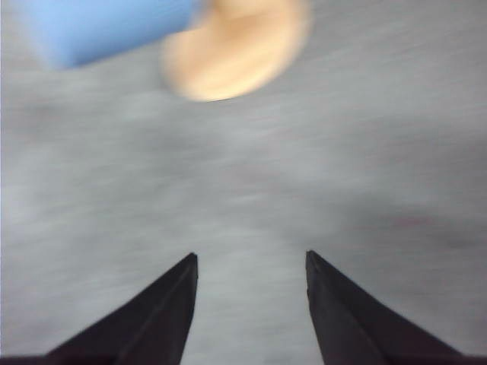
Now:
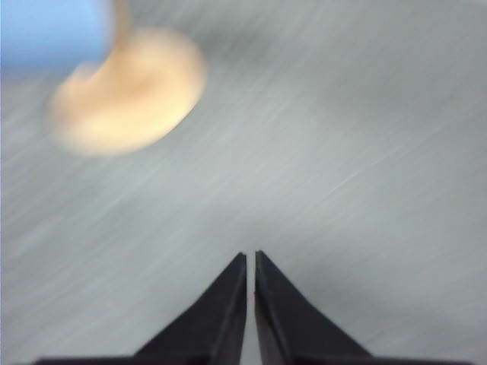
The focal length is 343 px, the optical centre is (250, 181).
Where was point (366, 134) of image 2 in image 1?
out of view
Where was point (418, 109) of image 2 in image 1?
out of view
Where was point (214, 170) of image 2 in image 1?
[335, 101]
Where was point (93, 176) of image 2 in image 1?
[215, 128]
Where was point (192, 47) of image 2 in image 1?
out of view
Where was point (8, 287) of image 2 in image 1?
[166, 238]
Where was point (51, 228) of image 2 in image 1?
[190, 183]
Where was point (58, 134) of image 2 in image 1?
[178, 93]
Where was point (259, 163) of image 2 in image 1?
[389, 82]
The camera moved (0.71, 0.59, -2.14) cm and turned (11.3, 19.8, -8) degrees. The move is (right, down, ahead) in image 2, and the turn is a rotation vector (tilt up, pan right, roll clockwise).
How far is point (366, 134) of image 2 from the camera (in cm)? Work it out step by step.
In image 1: out of view, so can't triangulate
Estimated depth ≈ 36.8 cm
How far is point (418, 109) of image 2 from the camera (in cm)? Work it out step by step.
In image 1: out of view, so can't triangulate
Estimated depth ≈ 38.8 cm
